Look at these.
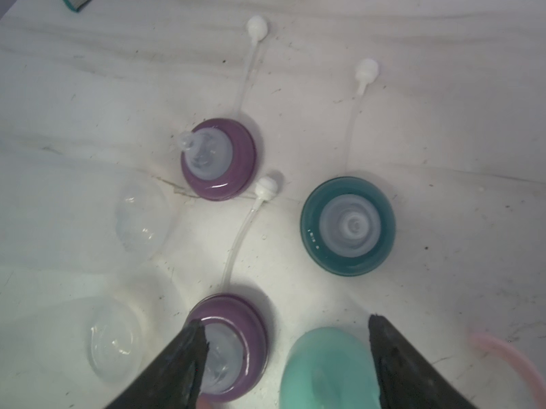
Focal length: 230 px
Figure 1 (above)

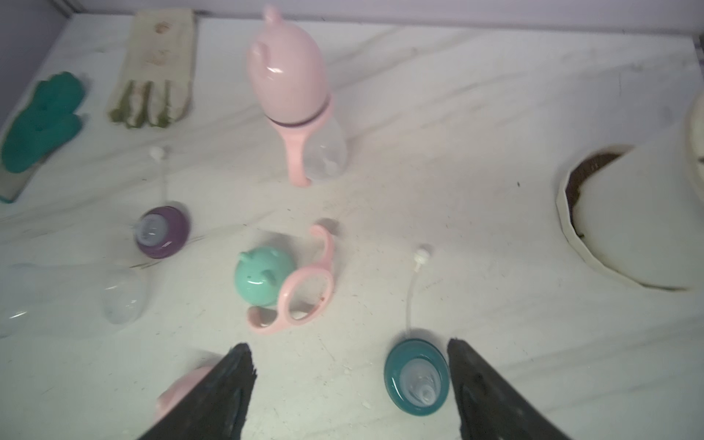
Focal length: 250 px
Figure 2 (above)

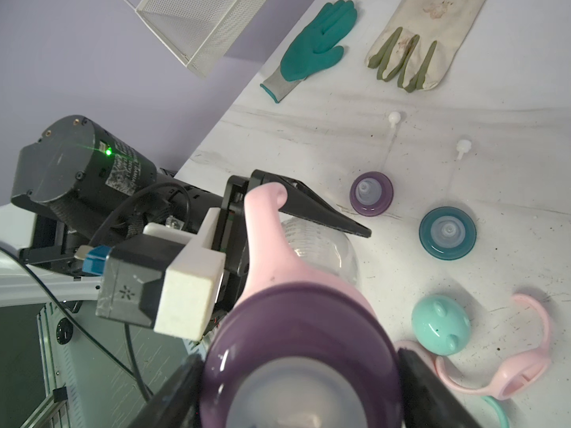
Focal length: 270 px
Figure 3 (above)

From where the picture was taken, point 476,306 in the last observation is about 33 cm away.
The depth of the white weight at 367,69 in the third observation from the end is 18 cm.
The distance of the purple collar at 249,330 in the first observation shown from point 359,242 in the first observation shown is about 9 cm.
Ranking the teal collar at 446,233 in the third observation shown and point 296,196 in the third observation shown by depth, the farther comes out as the teal collar at 446,233 in the third observation shown.
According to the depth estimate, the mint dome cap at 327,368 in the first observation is 14 cm from the camera.
